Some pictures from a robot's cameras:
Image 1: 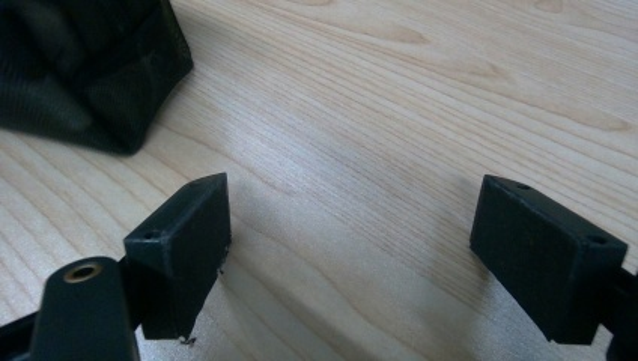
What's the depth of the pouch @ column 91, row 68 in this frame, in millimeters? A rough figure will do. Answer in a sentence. The pouch @ column 91, row 68 is at a depth of 91mm.
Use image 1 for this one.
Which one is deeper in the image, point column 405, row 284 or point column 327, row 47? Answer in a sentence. Checking point column 327, row 47 against point column 405, row 284, the farther from the camera turns out to be point column 327, row 47.
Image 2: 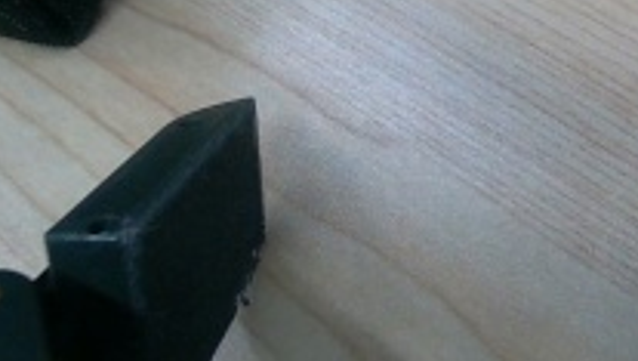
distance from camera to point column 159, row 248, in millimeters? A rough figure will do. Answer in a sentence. Seen from the camera, point column 159, row 248 lies at a depth of 67mm.
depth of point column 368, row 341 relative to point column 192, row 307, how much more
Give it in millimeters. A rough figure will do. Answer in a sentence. Behind point column 192, row 307, at a greater camera distance, sits point column 368, row 341, by 23mm.
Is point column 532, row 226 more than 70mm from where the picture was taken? Yes.
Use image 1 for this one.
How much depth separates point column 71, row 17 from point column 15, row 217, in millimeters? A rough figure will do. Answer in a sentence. The depth gap between point column 71, row 17 and the farther point column 15, row 217 is 24mm.
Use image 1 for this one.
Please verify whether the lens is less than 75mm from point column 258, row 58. No.
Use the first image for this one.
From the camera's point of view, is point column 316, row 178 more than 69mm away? Yes.
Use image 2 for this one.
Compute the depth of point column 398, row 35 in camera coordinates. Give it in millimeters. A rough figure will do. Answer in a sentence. Point column 398, row 35 has a depth from the camera of 117mm.
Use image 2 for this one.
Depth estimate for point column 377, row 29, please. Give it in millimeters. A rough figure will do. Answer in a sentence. Point column 377, row 29 sits 118mm from the camera.
